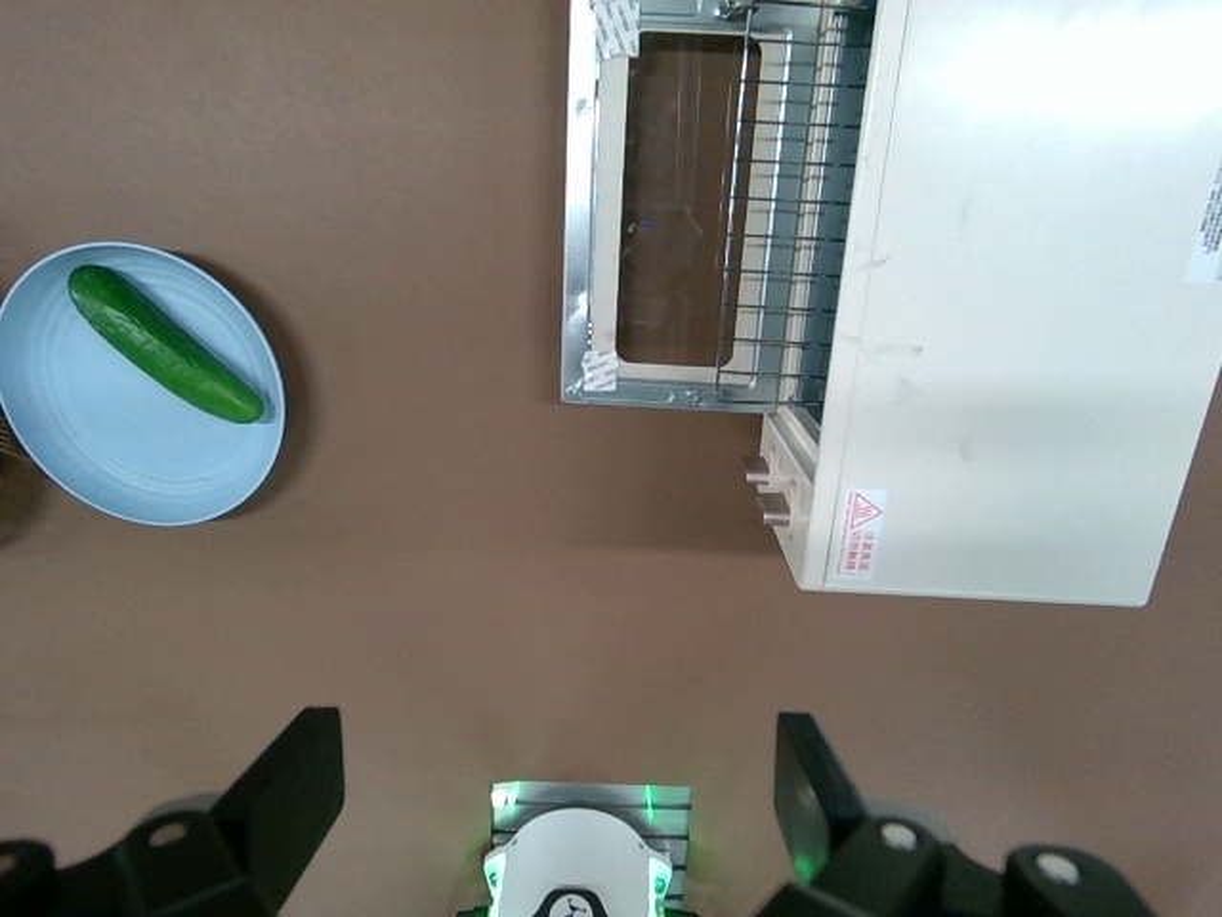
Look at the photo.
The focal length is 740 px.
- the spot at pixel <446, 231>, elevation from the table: 0.0 cm.
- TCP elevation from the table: 44.8 cm.
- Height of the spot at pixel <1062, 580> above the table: 20.9 cm.
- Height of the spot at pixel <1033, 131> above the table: 21.0 cm.
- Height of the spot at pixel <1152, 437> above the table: 21.1 cm.
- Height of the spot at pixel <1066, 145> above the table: 21.0 cm.
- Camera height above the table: 57.8 cm.
